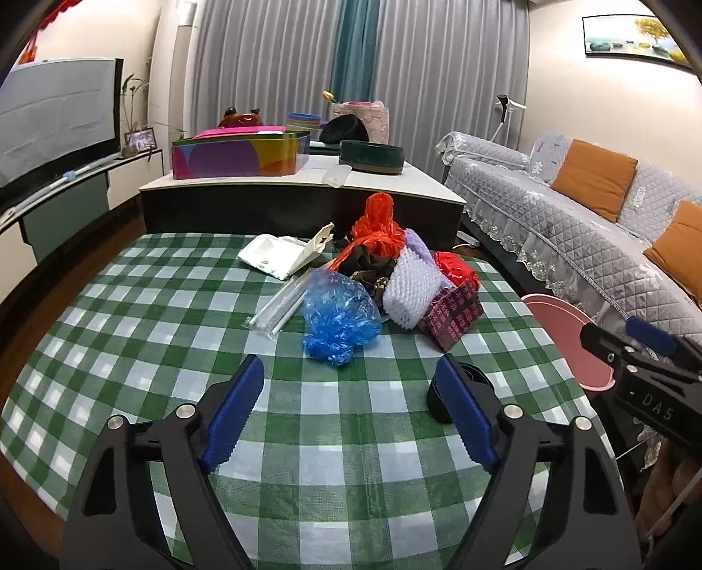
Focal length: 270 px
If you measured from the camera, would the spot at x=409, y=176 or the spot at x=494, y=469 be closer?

spot at x=494, y=469

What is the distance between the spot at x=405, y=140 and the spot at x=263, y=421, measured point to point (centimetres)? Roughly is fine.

231

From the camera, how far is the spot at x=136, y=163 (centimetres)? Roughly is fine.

109

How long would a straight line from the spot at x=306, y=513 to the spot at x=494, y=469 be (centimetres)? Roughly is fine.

14

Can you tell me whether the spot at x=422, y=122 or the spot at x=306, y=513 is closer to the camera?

spot at x=306, y=513

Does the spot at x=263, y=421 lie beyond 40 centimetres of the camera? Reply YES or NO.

NO.

